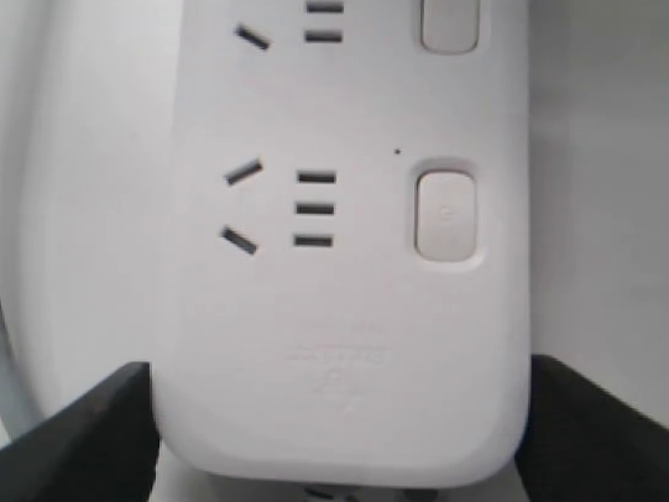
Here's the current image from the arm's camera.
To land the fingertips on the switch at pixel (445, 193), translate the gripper 2.0 centimeters right, 4.5 centimeters up and 1.0 centimeters forward.
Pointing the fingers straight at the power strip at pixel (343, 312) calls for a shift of 0.0 centimeters right and 2.5 centimeters up.
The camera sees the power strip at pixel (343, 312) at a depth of 11.0 centimeters.
